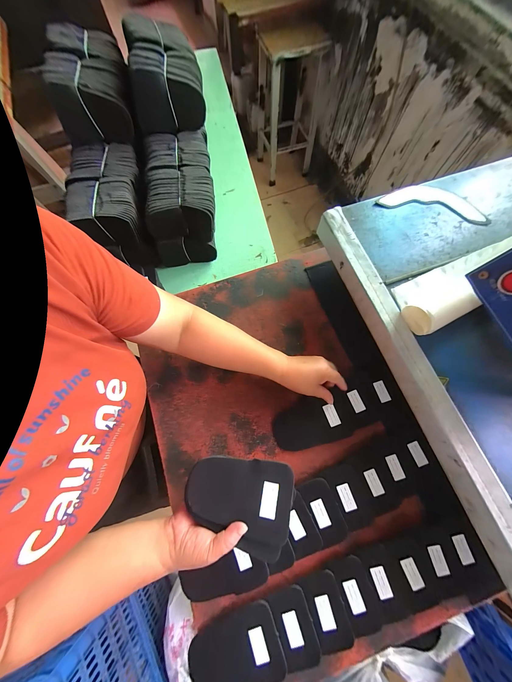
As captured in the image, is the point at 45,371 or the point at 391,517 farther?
the point at 391,517

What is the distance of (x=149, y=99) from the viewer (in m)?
0.489

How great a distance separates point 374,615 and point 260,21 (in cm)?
206.6

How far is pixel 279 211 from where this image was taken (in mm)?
1607

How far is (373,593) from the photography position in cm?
34.9

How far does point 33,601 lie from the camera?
250 mm

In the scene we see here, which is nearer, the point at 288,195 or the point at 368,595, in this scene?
the point at 368,595

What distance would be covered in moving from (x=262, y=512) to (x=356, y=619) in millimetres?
243

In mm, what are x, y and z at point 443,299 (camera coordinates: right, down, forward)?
(313, -69, 372)

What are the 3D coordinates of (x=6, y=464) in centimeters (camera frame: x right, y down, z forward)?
(-19.5, 9.7, 17.5)

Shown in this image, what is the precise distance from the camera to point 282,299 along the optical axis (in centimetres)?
51.8

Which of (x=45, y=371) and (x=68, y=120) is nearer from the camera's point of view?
(x=45, y=371)

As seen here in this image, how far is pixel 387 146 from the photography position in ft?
3.695

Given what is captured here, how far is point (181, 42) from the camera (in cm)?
48.9

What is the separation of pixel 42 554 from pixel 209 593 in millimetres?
287

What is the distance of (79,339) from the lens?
0.222 meters

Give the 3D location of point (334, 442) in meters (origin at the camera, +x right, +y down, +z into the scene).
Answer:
(0.149, 0.192, 0.422)

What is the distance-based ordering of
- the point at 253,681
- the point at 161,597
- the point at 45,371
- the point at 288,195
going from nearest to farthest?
the point at 45,371 < the point at 253,681 < the point at 161,597 < the point at 288,195

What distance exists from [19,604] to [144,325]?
13.24 inches

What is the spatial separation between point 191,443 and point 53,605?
23.0 centimetres

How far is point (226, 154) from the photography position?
0.766 meters

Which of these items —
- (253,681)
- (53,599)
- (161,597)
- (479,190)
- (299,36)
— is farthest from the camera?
(299,36)

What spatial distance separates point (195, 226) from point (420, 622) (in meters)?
0.820
